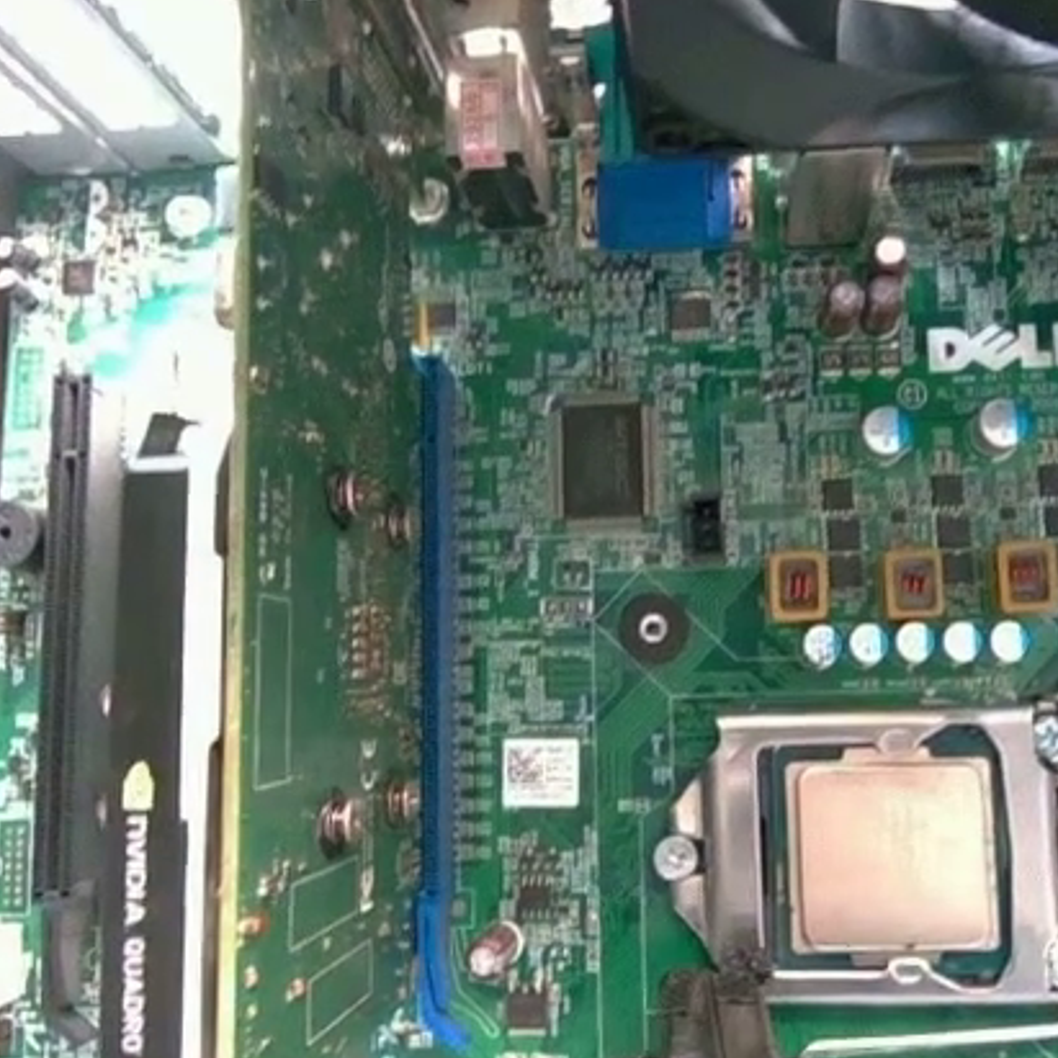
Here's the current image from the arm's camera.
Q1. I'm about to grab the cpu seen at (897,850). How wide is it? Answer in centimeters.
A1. 3.2 centimeters

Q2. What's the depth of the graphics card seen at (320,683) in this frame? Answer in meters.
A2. Close to 0.123 meters.

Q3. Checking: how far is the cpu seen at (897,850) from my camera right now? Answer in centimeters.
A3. The cpu seen at (897,850) sits about 16.1 centimeters away.

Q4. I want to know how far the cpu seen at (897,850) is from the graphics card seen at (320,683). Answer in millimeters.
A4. It's about 93 millimeters.

